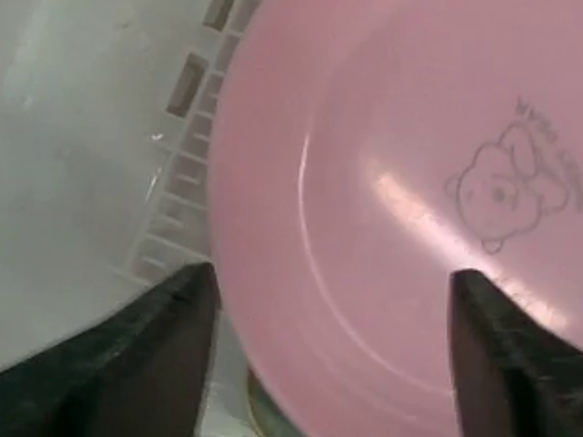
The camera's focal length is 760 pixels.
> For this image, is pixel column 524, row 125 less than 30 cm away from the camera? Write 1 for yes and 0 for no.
1
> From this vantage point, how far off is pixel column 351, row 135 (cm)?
Roughly 23.2 cm from the viewpoint.
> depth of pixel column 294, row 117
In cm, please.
Looks like 22.4 cm.
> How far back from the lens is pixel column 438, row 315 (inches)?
About 9.4 in from the camera.
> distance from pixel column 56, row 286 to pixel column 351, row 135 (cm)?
12.1 cm or so.
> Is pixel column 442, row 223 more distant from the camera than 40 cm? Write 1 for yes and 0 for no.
0
